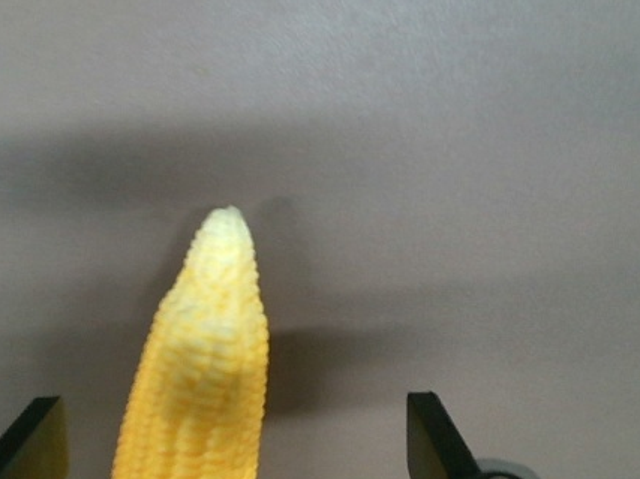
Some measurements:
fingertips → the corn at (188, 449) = 0.7 inches.
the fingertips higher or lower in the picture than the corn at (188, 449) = Higher.
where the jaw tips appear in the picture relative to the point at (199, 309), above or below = Below.
